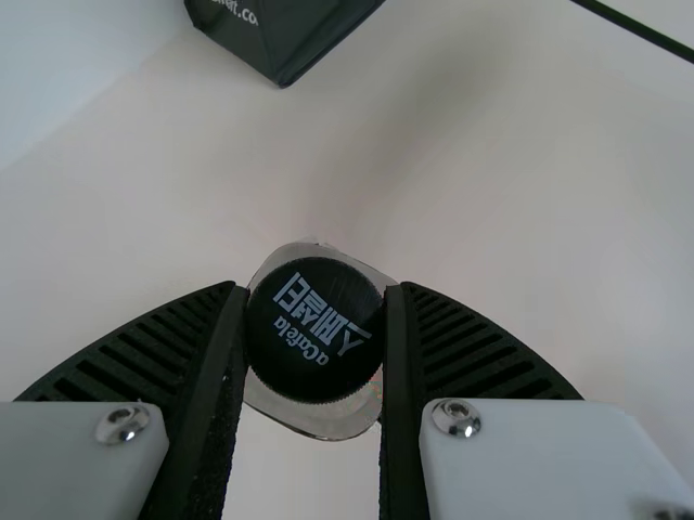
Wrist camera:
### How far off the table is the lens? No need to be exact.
The camera is 335 millimeters above the table.

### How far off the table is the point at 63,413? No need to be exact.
Measured up from the table, the point at 63,413 is at 264 millimeters.

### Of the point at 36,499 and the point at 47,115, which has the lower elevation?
Of the point at 36,499 and the point at 47,115, the point at 47,115 is lower.

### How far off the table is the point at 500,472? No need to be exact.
Relative to the table, the height of the point at 500,472 is 268 millimeters.

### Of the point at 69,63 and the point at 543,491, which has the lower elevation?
The one that's lower is the point at 69,63.

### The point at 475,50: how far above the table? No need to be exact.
The point at 475,50 is 0 millimeters above the table.

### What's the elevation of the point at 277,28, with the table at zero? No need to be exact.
Measured up from the table, the point at 277,28 is at 54 millimeters.

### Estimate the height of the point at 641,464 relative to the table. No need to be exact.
Measured up from the table, the point at 641,464 is at 267 millimeters.

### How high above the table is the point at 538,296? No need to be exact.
The point at 538,296 is 0 millimeters above the table.

